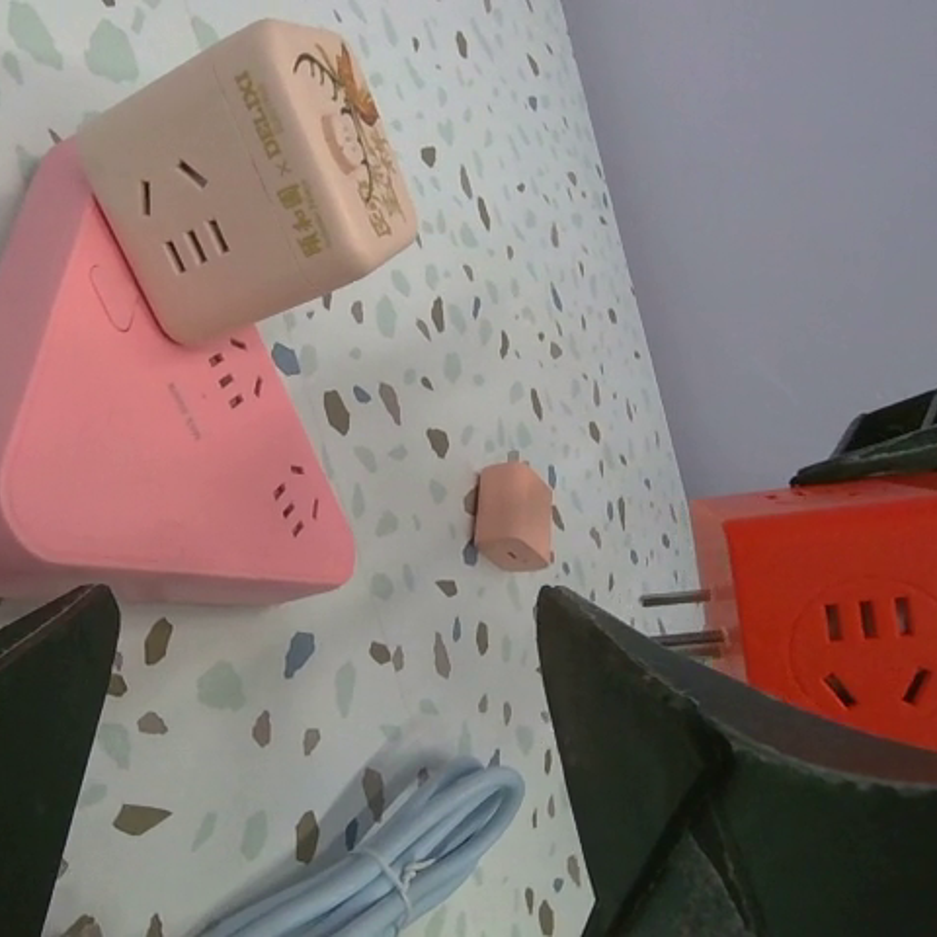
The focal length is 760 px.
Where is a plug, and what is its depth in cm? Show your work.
Position in the image: (516, 514)
Opposite edges: (512, 571), (516, 460)
Span in the image = √((516 − 512)² + (571 − 460)²) = 111 px
Physical span ≈ 5.7 cm
Depth = focal length × physical span ÷ span in the image = 760 × 5.7 ÷ 111 = 39.0 cm
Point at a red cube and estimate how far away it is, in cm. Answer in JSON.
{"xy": [852, 606], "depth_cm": 15.3}
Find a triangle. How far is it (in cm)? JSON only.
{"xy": [149, 459], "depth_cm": 17.5}
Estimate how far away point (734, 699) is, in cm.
8.8
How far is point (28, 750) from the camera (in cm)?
10.7
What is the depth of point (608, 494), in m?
0.552
